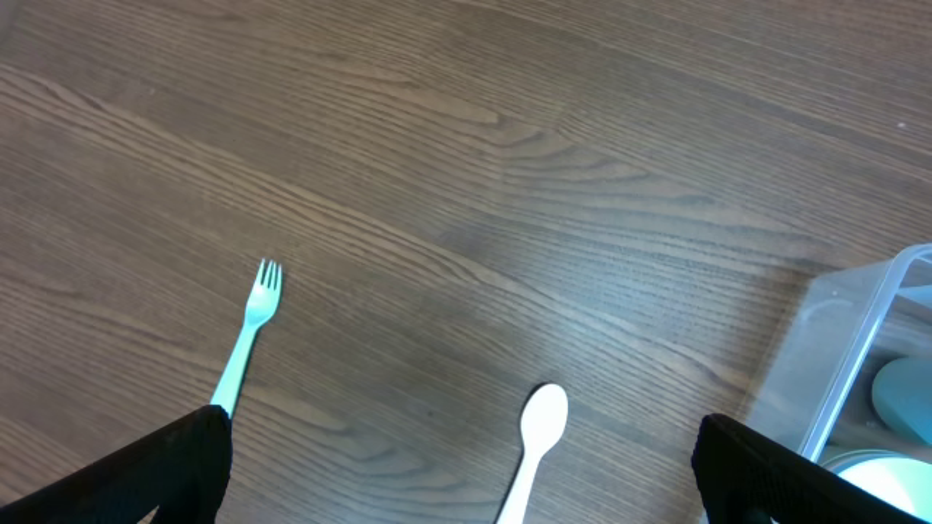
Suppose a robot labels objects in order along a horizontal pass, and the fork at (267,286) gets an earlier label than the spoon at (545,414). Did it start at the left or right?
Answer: left
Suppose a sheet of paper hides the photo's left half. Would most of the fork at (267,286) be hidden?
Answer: yes
